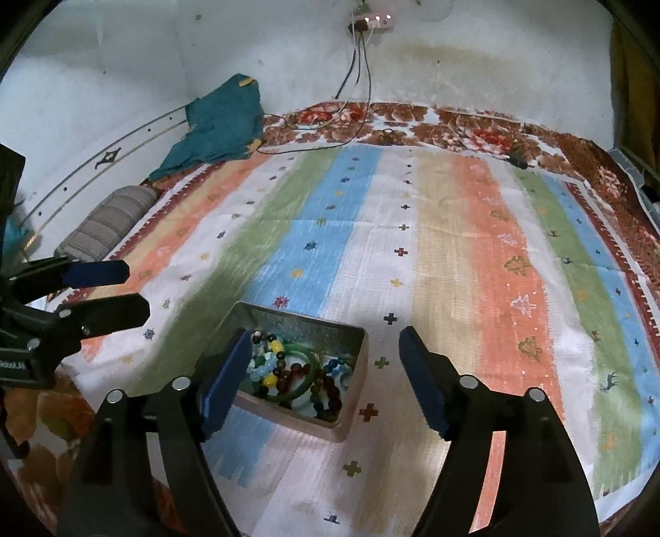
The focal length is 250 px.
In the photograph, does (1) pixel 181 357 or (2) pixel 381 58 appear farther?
(2) pixel 381 58

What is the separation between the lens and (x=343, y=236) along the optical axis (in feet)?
1.319

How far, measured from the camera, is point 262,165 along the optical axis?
681mm

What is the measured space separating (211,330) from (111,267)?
0.180 meters

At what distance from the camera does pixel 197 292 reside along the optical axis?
0.350 meters

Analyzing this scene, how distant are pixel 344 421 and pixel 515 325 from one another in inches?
9.42

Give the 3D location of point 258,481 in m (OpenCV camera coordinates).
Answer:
(-0.063, 0.186, 0.159)

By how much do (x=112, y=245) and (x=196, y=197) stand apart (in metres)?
0.287

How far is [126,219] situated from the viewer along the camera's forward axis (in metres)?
0.556

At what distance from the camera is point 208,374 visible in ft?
0.255

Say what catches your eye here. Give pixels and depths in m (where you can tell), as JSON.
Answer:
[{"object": "teal garment", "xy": [223, 124], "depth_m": 0.816}, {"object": "green bangle", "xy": [301, 390]}, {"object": "open metal tin", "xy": [359, 364], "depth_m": 0.194}, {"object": "striped cloth", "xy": [413, 248], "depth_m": 0.361}, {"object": "striped bolster", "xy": [107, 223]}]

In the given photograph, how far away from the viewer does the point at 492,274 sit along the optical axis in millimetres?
308

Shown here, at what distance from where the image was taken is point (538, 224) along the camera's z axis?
37.4 cm

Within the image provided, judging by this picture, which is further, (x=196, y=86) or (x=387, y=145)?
(x=196, y=86)

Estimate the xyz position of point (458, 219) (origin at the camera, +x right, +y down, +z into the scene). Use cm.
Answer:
(22.4, -8.7, 39.7)

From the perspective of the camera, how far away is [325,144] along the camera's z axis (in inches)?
29.21

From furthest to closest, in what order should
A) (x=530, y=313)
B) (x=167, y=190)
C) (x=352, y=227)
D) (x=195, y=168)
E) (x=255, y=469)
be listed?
(x=195, y=168) → (x=167, y=190) → (x=352, y=227) → (x=530, y=313) → (x=255, y=469)

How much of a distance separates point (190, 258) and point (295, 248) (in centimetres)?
20.1
